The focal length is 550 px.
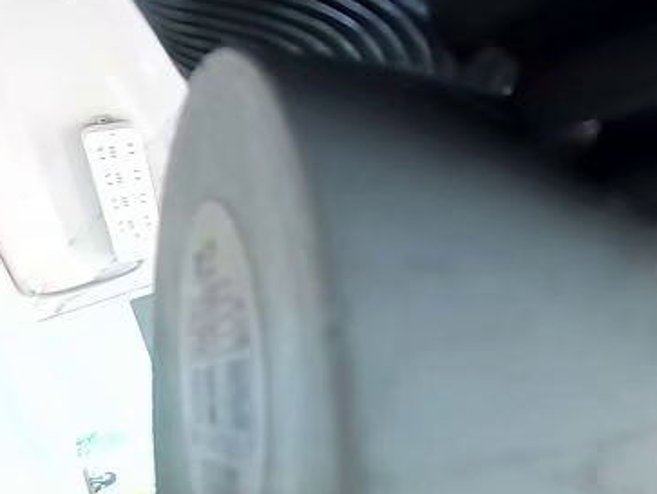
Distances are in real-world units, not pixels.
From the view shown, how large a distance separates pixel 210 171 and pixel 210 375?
27 mm

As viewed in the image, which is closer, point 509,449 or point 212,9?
point 509,449

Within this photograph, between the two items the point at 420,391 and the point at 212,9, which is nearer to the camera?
the point at 420,391

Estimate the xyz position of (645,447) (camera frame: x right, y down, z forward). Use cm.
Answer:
(3.6, 2.3, 5.8)

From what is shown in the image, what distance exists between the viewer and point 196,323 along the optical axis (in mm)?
82

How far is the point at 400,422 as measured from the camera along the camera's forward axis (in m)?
0.054

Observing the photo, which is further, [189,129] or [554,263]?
[189,129]

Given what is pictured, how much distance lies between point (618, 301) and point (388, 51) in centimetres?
4.8

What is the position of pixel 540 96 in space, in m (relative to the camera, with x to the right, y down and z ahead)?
(0.024, -0.017, 0.058)

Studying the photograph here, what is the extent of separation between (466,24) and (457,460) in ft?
0.160

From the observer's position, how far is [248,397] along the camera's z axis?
0.224 feet

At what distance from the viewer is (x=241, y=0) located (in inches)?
3.40

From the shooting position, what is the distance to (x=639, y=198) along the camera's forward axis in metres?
0.059

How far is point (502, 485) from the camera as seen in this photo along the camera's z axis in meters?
0.055

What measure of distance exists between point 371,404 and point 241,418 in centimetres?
2.3

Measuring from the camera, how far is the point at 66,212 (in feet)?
2.948

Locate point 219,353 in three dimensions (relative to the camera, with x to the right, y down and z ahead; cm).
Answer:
(-1.3, 1.4, 7.5)

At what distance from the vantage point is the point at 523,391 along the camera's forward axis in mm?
56

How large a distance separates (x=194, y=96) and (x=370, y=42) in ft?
0.085

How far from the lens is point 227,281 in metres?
0.073
